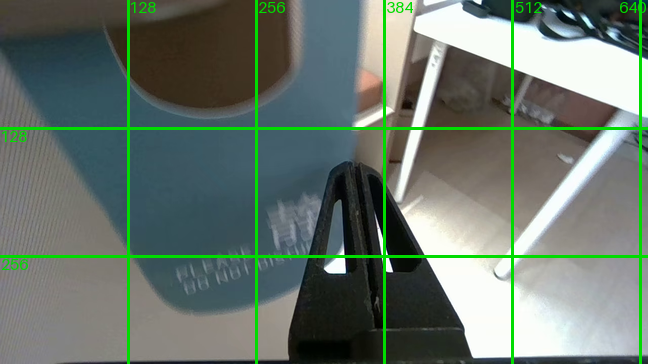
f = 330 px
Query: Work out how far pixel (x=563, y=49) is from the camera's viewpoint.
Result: 76.8 cm
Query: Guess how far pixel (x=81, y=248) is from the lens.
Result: 20.2 cm
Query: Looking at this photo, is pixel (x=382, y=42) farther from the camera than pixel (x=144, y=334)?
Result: Yep
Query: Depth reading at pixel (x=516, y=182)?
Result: 150.4 cm
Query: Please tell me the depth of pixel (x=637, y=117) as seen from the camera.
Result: 68.3 cm
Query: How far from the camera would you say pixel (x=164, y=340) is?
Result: 30.3 cm
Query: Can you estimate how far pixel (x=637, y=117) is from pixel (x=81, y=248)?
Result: 97.0 cm
